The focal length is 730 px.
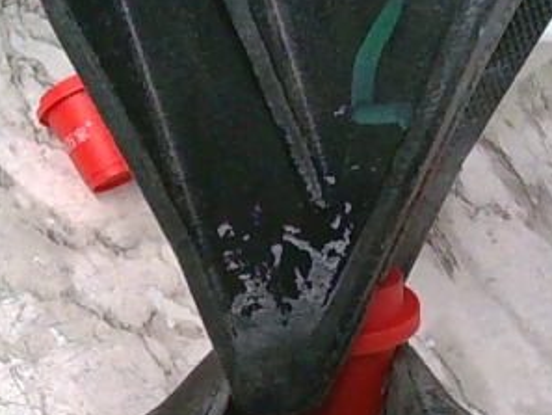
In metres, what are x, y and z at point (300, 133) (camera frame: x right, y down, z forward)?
(0.003, -0.010, 0.101)

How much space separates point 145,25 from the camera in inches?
4.13

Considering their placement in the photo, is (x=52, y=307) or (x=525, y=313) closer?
(x=52, y=307)

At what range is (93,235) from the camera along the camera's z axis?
30.8 centimetres

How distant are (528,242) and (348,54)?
361 mm

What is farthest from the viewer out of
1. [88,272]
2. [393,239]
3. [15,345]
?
[88,272]

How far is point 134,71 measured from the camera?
105 mm

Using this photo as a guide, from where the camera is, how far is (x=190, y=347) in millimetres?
300

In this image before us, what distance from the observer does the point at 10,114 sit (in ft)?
1.049

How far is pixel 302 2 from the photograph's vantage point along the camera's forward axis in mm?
98

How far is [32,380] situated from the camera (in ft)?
0.877

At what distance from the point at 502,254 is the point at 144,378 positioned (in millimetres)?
226

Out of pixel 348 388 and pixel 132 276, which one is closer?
pixel 348 388

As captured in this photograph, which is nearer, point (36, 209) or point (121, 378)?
point (121, 378)

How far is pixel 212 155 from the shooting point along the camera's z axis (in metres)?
0.105

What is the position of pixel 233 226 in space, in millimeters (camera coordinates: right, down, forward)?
(-6, 3, 107)

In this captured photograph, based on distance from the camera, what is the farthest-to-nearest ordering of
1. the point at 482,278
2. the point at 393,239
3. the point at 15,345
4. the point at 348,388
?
the point at 482,278 > the point at 15,345 > the point at 348,388 > the point at 393,239

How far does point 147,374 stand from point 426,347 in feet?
0.466

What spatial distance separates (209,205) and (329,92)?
0.079 ft

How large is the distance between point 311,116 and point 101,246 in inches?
8.74

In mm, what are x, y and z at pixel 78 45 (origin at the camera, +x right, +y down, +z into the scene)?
(-26, -21, 102)

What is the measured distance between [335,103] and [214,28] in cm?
1.9

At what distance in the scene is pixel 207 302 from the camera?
0.362 feet
